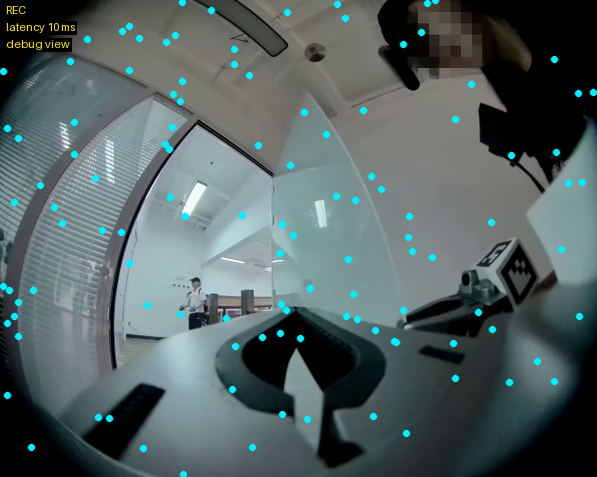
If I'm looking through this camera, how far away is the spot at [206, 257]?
approximately 3.32 m
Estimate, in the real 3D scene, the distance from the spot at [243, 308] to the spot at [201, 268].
approximately 2.58 m
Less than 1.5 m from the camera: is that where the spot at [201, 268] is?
no
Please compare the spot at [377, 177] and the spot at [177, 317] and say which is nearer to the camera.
the spot at [377, 177]
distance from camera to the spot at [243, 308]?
approximately 1.85 m
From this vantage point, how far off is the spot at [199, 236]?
approximately 3.70 m
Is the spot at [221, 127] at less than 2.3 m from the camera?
yes
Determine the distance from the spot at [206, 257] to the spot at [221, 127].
approximately 3.30 m
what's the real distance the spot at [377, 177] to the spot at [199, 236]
approximately 4.51 m
